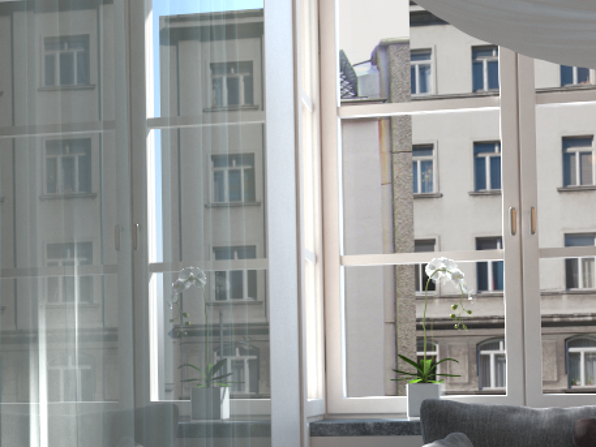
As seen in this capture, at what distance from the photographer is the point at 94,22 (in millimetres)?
1862

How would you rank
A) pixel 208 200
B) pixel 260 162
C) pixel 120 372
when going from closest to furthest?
pixel 120 372
pixel 208 200
pixel 260 162

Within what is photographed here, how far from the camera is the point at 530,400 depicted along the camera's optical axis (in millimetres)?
3894

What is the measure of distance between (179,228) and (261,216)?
811 millimetres

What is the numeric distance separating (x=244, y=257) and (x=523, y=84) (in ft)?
5.24

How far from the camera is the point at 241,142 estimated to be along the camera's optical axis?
2.89 meters

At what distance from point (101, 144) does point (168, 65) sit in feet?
1.49

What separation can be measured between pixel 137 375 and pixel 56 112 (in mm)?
517

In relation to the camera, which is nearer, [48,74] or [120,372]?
[48,74]

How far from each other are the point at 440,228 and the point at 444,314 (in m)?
4.59

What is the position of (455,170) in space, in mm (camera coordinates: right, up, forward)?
(8341, 2765, 61627)

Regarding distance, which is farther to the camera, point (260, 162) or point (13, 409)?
point (260, 162)

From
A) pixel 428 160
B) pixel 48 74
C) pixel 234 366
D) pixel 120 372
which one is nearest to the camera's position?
pixel 48 74

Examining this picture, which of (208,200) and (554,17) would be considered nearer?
(554,17)

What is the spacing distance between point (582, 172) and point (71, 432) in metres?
59.0

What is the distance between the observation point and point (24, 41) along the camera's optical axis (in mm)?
1579

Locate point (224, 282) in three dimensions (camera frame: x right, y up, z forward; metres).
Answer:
(-0.17, -0.14, 2.64)

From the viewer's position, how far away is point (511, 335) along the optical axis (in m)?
3.94

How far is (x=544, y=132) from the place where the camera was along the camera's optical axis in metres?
59.8

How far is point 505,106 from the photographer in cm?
405

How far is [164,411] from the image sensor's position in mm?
2121

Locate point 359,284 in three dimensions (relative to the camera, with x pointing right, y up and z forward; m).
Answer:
(3.29, -3.32, 61.98)

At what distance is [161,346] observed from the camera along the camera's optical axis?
6.95 feet
